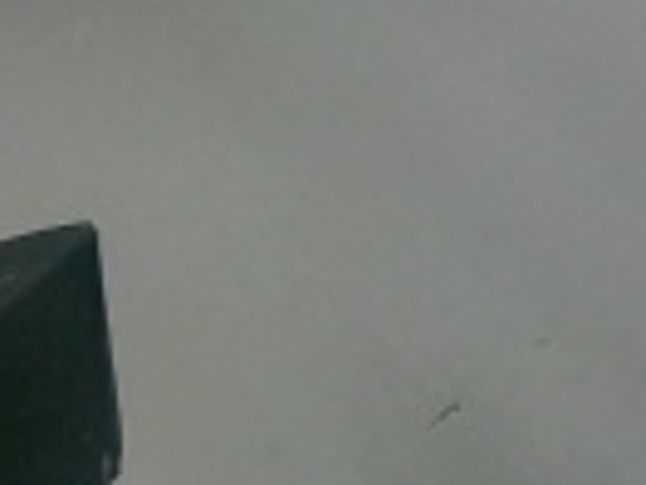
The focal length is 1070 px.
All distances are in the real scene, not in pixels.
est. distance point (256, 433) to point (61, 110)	8.5 centimeters
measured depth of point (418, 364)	17.3 centimeters
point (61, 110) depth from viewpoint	22.4 centimeters
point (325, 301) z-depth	18.4 centimeters
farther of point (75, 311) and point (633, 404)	point (633, 404)
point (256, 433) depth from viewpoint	17.6 centimeters
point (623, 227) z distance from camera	17.4 centimeters
